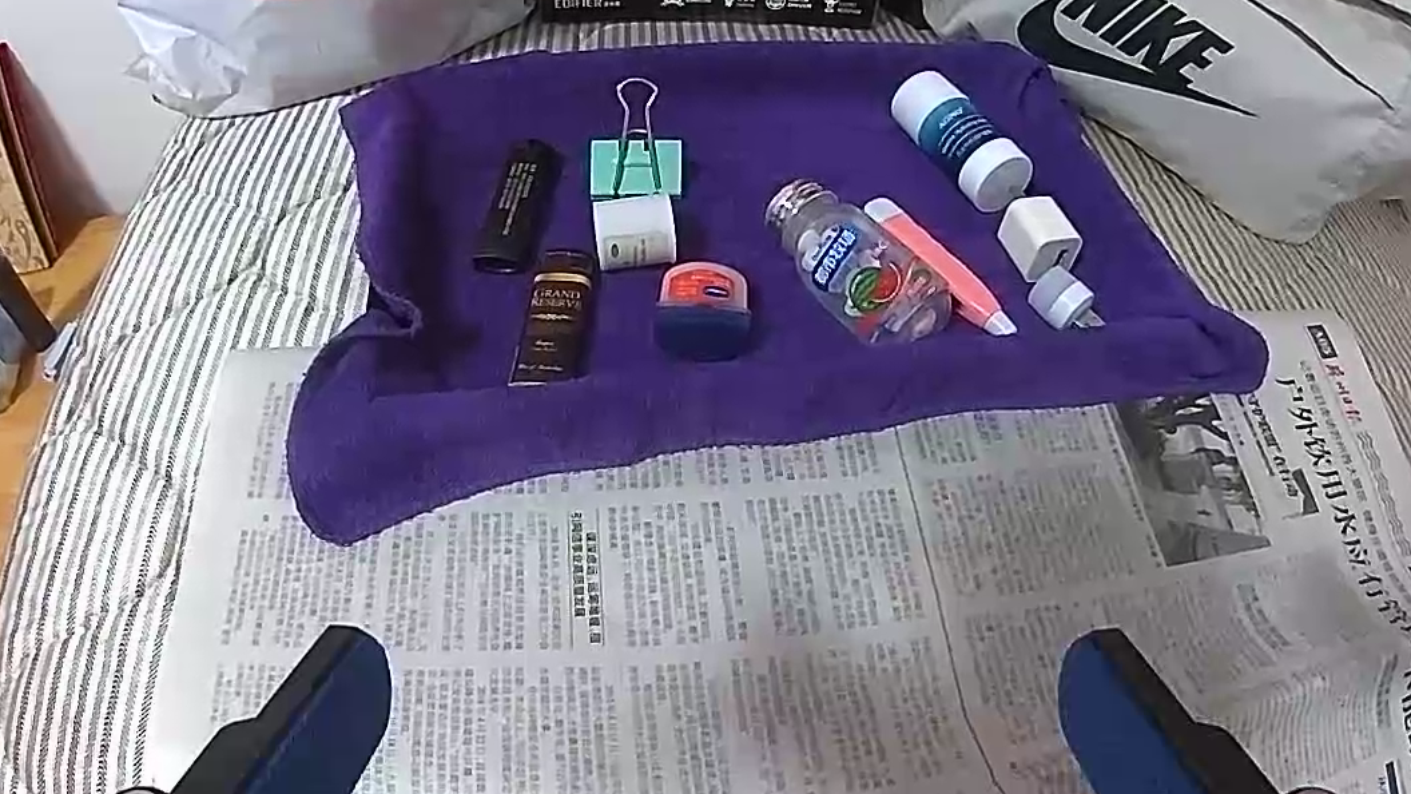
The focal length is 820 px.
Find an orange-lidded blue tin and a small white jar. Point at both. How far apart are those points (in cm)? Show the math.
Orange-lidded blue tin: at (700, 309), depth ≈ 30.3 cm
Small white jar: at (634, 235), depth ≈ 31.9 cm
Gap across the image ≈ 4.1 cm
Depth gap = 31.9 − 30.3 = 1.6 cm
Total distance = √(gap across the image² + depth gap²) = √(4.1² + 1.6²) = 4.4 cm
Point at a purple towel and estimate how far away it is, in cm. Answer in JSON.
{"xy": [739, 412], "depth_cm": 28.3}
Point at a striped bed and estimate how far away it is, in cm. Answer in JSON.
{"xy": [120, 282], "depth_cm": 32.4}
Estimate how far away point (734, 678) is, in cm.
24.9
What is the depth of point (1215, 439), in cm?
31.5
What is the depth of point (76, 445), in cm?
27.3
